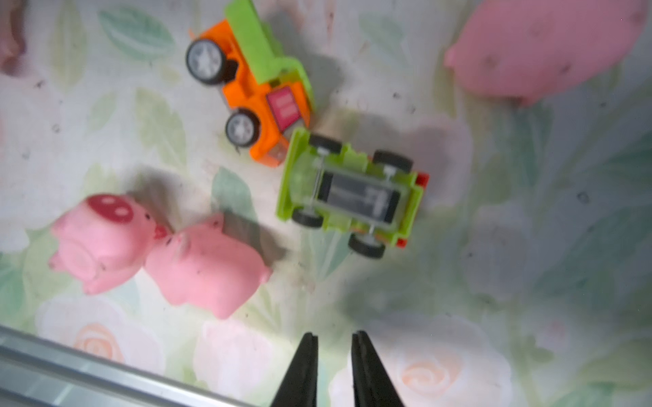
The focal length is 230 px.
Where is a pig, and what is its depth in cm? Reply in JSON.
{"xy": [209, 272], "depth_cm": 9.1}
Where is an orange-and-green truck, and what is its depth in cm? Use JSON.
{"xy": [236, 58], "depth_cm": 7.8}
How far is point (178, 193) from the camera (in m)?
0.114
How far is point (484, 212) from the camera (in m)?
0.104
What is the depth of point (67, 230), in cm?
9.0
